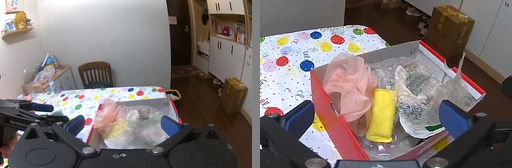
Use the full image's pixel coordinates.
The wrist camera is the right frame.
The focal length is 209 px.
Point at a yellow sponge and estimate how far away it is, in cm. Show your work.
Position in the image: (382, 112)
Edges: (378, 142), (387, 88)
Size in the image = √((387 - 378)² + (142 - 88)²) = 55 px
Real size ≈ 9.1 cm
Depth = focal length · real size / size in the image = 209 · 9.1 / 55 = 34.6 cm
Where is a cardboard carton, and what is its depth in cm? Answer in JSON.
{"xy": [451, 29], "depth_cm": 184.2}
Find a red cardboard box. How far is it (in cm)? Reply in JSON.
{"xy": [333, 113], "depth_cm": 31.0}
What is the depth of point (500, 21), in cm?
165.2
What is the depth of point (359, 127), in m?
0.318
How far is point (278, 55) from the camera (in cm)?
53.6
